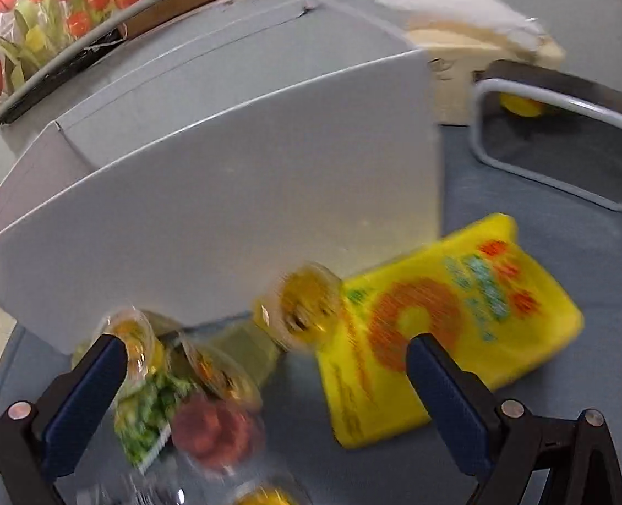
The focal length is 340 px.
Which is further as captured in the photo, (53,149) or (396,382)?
(53,149)

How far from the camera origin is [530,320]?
0.426 ft

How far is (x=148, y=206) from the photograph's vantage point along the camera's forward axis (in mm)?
129

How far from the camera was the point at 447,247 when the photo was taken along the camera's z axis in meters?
0.173

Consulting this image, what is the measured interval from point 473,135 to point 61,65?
0.589 meters

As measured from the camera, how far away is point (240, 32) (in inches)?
9.65

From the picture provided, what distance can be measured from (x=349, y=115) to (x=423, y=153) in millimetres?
40

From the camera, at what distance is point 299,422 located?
0.149 m

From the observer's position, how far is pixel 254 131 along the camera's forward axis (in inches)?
4.53

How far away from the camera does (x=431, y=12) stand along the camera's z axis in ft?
0.624

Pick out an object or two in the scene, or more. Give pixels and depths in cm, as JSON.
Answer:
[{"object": "yellow bag", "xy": [451, 328], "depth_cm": 14.4}]

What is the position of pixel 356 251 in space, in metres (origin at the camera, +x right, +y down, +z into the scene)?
(0.024, 0.000, 0.177)

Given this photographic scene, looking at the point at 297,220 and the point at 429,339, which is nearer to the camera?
the point at 429,339

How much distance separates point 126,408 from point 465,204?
9.19 inches

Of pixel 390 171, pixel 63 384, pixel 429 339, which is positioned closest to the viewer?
pixel 63 384

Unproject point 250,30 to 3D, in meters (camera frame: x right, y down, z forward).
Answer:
(-0.047, -0.193, 0.245)

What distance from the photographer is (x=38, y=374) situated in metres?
0.203

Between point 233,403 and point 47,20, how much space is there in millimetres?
597
